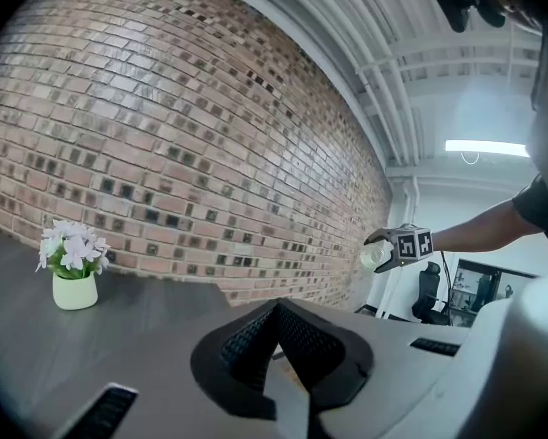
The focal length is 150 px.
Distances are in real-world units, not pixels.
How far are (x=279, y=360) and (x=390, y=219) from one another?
2890mm

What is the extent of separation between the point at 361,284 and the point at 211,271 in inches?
87.13

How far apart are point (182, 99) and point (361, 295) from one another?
2.948 metres

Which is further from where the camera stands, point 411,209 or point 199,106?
point 411,209

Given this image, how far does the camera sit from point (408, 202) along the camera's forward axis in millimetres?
2047

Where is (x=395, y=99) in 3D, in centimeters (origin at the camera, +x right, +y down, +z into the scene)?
(117.9, -119.7, 99.2)

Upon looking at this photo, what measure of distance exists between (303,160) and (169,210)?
29.88 inches

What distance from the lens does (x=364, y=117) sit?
4.491 feet

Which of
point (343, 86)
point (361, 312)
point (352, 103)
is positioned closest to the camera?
point (343, 86)

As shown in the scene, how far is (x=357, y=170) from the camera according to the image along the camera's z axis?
136.5 cm

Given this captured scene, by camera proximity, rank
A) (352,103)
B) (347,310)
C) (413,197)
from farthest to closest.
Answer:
(413,197) > (347,310) > (352,103)

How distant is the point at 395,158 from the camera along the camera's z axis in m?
1.921

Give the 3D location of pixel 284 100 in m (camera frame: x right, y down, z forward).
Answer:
(0.054, -0.680, 0.732)

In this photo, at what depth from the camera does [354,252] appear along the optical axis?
157.6cm

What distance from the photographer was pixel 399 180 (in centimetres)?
199.3

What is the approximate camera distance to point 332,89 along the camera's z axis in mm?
987

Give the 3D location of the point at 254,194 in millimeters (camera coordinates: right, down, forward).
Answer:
(-94, -120, 714)

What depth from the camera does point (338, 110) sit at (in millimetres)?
1059

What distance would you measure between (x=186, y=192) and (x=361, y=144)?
167.6 centimetres

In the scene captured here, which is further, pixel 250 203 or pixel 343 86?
pixel 343 86

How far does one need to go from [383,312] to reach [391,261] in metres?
2.668

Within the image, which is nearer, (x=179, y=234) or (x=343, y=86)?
(x=179, y=234)

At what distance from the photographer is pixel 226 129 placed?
583 mm
